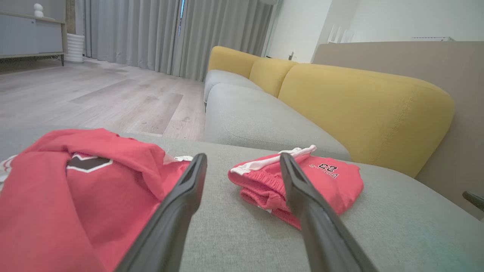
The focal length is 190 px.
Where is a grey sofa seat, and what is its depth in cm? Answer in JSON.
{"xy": [251, 121], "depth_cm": 70.3}
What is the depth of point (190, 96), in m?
2.24
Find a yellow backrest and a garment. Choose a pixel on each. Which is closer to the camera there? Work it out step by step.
Yellow backrest: at (383, 112), depth ≈ 70.0 cm
Garment: at (259, 168), depth ≈ 26.0 cm
Compare the depths: 26.0 < 70.0
Closer: garment
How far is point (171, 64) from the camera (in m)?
3.23
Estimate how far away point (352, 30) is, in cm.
166.4
